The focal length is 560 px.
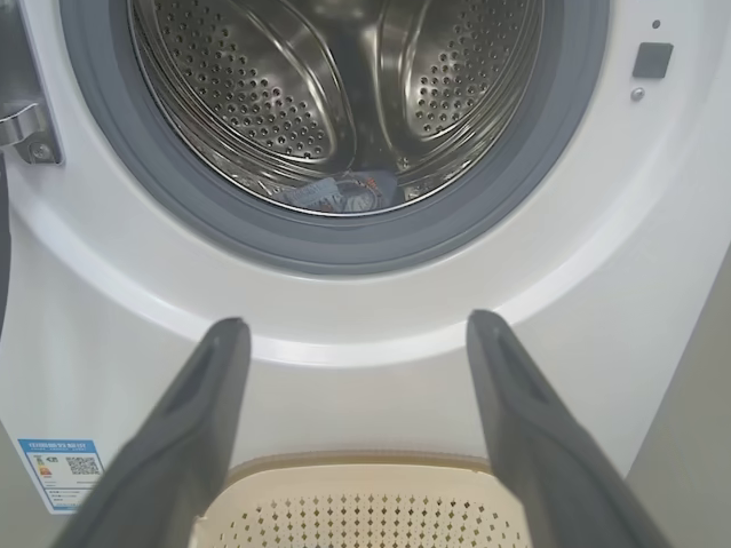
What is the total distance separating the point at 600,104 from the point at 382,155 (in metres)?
0.146

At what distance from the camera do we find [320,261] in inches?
16.15

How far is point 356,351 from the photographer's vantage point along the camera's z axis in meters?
0.446

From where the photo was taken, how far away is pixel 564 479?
7.5 cm

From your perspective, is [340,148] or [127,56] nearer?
[127,56]

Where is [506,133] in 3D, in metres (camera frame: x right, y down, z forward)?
(0.094, -0.093, 0.368)

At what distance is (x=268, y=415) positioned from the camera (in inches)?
18.39

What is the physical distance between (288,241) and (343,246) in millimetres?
39

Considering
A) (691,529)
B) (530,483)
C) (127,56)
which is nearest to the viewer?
(530,483)

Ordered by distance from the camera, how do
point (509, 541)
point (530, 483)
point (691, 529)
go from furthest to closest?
point (691, 529) → point (509, 541) → point (530, 483)

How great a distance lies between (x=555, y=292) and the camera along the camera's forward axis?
414mm

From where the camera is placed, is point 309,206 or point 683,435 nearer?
point 309,206

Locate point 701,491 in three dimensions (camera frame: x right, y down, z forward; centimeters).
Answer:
(34.9, 22.6, 59.0)

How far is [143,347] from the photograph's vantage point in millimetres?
421

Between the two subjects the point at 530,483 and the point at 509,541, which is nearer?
the point at 530,483

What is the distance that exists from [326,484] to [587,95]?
0.360 metres

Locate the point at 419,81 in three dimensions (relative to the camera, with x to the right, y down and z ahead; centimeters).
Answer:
(3.7, -12.8, 36.9)

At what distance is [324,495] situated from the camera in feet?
1.593

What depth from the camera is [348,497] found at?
48.7cm

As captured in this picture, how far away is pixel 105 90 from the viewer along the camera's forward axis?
12.88 inches

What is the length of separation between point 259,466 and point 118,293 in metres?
0.177

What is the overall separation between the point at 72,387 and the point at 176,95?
24.1 centimetres

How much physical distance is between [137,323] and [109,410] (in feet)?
0.314
